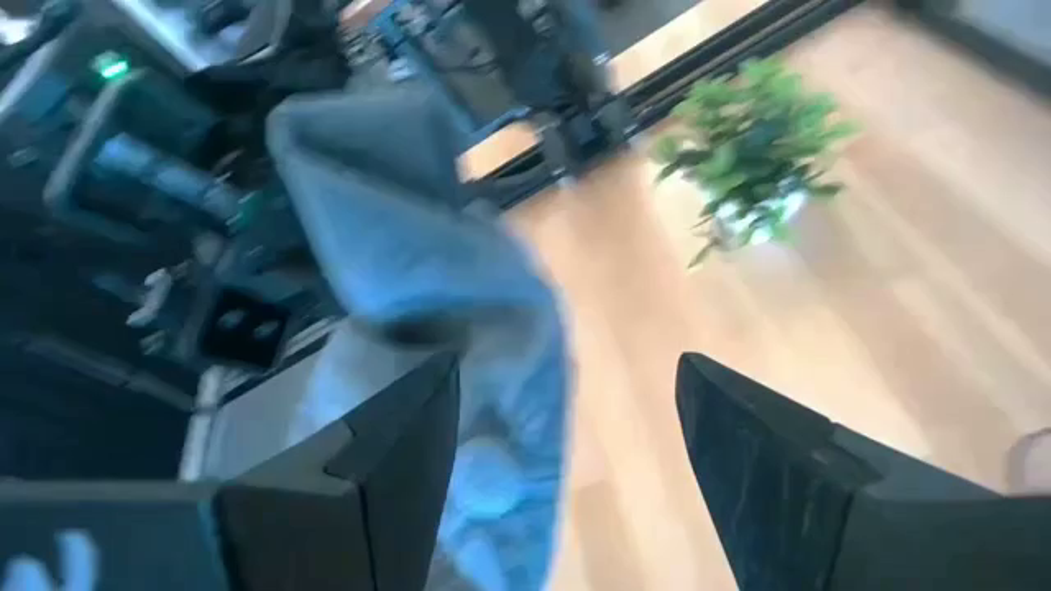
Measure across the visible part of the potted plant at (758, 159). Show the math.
Real span: about 14.6 cm
Edges: (728, 76), (786, 233)
Span in the image = sqrt((786 - 728)^2 + (233 - 76)^2) = 167 px
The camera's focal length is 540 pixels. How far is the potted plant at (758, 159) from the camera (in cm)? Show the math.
Depth = focal length * real span / span in the image = 540 * 14.6 / 167 = 47.2 cm
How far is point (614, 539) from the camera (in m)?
0.464
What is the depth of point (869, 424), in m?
0.410
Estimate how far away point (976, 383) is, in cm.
38.8
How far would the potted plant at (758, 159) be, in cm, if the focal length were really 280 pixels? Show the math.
Depth = focal length * real span / span in the image = 280 * 14.6 / 167 = 24.5 cm
